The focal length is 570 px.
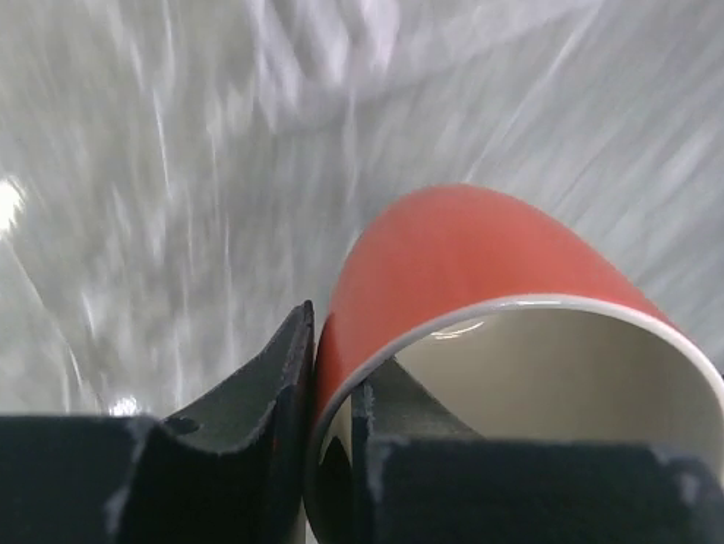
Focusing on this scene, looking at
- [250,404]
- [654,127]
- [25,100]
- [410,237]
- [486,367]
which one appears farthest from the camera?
[654,127]

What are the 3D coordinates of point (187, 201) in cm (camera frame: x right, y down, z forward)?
(-9.3, -3.8, 30.3)

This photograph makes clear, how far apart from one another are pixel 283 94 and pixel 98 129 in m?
0.10

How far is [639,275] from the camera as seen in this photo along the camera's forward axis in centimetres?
45.5

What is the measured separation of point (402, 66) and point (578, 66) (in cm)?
14.9

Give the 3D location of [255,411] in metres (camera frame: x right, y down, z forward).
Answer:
(-0.015, 0.020, 0.082)

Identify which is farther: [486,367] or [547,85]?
[547,85]

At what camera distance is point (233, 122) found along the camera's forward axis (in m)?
0.31

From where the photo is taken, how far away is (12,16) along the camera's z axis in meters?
0.26

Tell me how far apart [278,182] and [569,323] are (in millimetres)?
207

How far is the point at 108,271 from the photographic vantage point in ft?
0.95

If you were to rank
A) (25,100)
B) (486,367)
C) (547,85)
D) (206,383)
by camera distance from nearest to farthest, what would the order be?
(486,367) < (25,100) < (206,383) < (547,85)

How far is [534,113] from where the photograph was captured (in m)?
0.40

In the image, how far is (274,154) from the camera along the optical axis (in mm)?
321

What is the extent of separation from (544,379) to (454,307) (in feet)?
0.26

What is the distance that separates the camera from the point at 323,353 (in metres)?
0.11

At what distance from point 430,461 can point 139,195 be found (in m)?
0.29

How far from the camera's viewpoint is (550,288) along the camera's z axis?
3.84 inches

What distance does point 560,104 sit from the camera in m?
0.41

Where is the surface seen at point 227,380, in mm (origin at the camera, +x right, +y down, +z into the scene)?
(-22, 18, 95)

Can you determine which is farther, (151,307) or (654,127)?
(654,127)

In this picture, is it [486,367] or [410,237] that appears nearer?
[410,237]

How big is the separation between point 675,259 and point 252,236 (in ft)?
1.17
